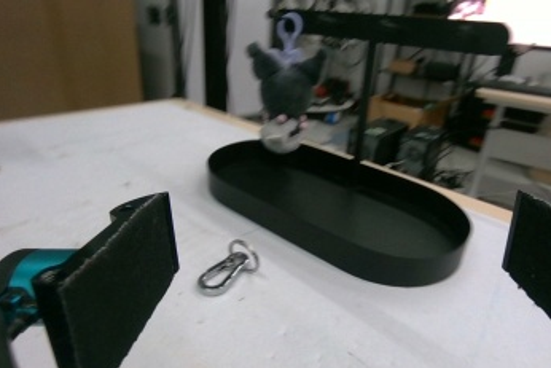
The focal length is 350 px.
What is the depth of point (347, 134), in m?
2.81
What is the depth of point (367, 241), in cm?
33.3
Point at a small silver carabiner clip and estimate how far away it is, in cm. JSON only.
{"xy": [239, 262], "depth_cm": 28.0}
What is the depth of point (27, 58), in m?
1.59
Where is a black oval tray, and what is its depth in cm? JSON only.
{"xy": [371, 220], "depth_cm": 36.8}
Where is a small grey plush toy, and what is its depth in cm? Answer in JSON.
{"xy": [289, 78], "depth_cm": 38.7}
